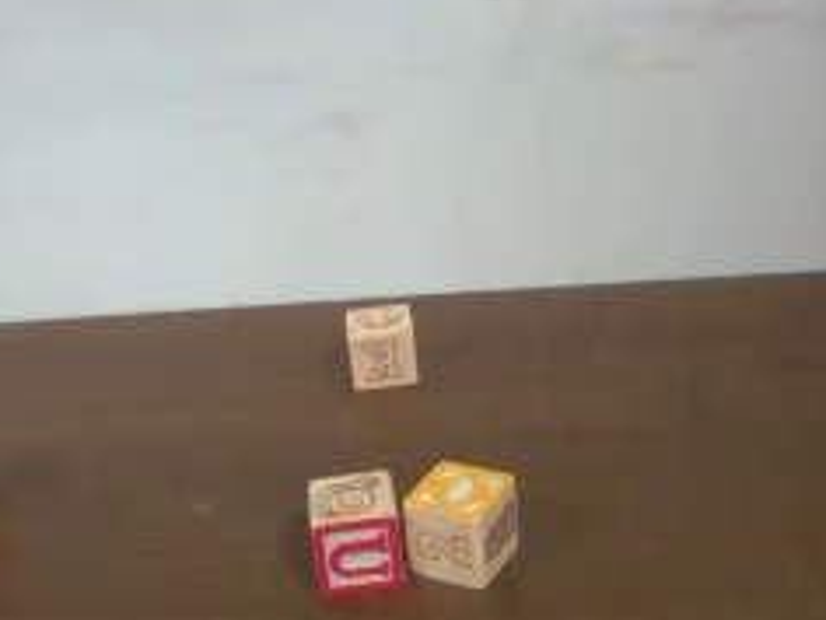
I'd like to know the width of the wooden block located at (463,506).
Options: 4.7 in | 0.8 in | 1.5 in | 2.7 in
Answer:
1.5 in
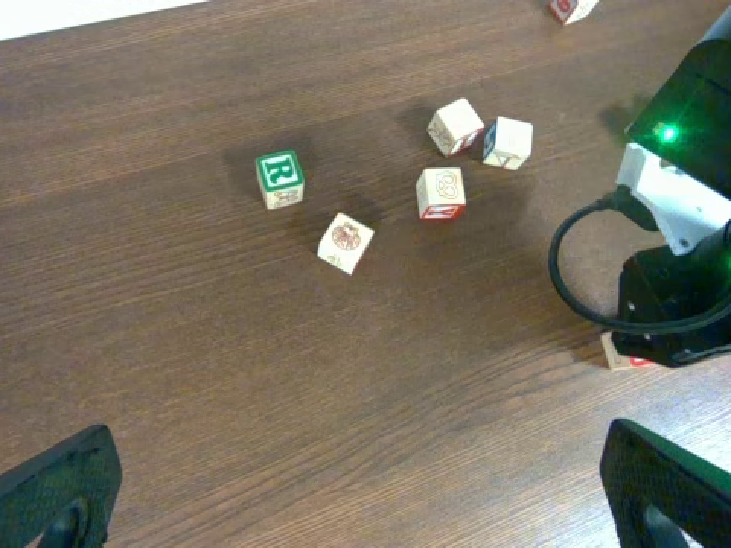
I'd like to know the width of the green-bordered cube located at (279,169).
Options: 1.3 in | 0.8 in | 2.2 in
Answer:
1.3 in
